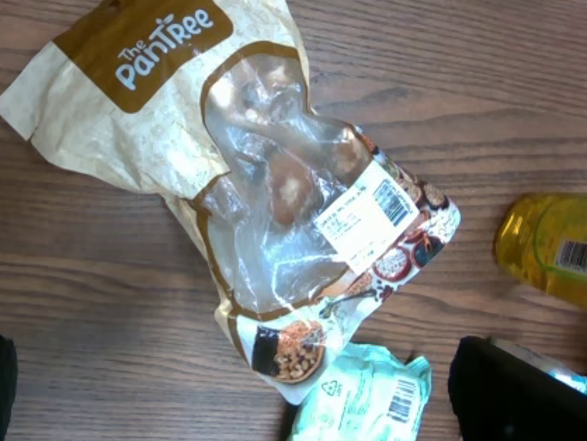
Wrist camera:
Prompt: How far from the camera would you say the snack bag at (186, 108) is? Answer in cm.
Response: ~20.6 centimeters

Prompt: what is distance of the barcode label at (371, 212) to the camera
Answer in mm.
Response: ~235 millimeters

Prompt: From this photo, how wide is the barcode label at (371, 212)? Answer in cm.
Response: ~4.7 centimeters

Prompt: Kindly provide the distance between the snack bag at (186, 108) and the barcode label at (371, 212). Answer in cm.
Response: ~10.8 centimeters

